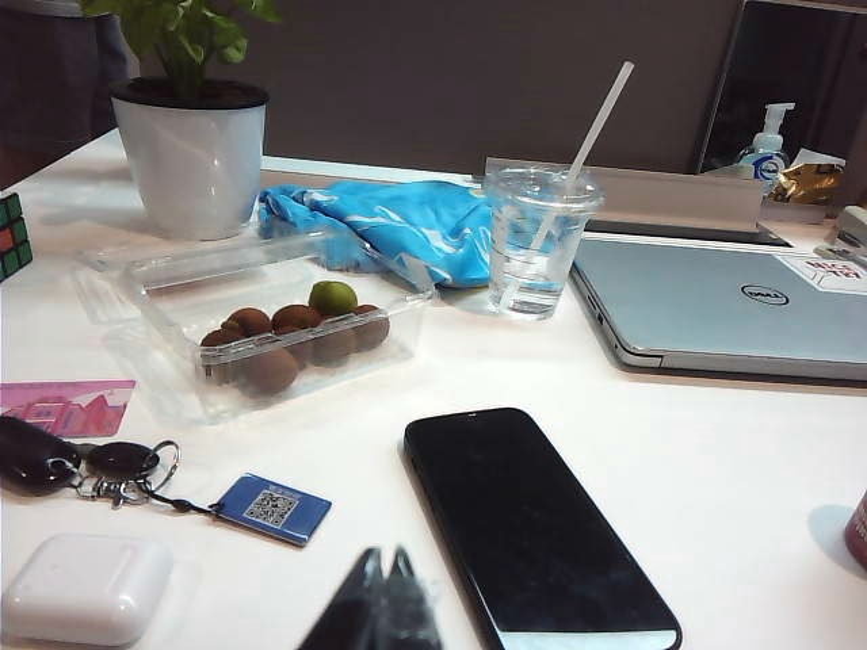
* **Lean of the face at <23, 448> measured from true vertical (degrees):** 82
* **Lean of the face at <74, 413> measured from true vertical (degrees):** 89
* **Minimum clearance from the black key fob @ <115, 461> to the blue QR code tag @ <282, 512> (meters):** 0.043
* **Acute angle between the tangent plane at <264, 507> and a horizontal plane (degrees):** 1
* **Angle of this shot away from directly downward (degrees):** 61
